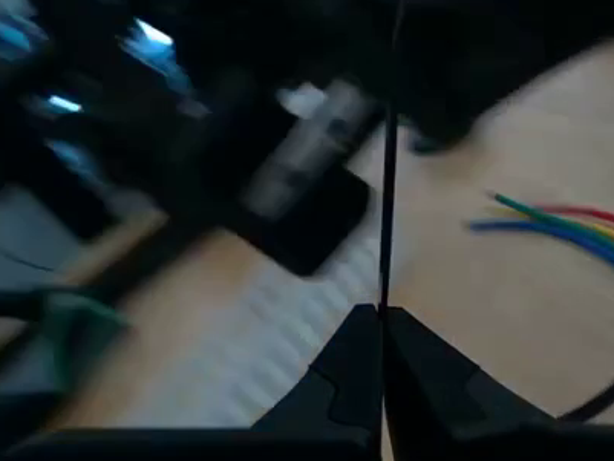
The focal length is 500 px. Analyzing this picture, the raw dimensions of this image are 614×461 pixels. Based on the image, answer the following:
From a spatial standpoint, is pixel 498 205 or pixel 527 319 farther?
pixel 498 205

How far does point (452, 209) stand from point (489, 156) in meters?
0.059

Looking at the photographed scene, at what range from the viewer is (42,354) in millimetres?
413

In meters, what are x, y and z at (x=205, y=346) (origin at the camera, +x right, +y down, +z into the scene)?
(-0.071, 0.083, 0.350)

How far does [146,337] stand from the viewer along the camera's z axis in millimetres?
404

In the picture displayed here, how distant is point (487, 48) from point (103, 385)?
0.369m

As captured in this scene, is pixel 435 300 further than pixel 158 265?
No

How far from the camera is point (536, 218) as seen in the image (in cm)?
29.1

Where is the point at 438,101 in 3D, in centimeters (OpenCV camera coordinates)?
(3.9, -3.8, 14.3)

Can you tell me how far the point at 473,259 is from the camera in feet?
0.968

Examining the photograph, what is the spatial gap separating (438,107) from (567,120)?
0.850 feet

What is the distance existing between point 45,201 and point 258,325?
23.74 inches

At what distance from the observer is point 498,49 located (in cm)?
12.7

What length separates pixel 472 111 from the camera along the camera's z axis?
147mm

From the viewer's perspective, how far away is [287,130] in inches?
6.16

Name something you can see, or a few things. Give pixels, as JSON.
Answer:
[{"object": "ziptie", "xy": [389, 181]}]

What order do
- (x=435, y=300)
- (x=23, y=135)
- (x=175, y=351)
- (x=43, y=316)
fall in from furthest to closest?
1. (x=23, y=135)
2. (x=43, y=316)
3. (x=175, y=351)
4. (x=435, y=300)

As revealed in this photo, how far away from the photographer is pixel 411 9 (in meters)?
0.130
